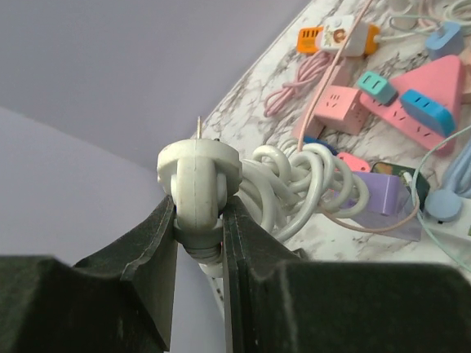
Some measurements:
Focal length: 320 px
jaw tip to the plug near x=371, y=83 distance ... 39.5 centimeters
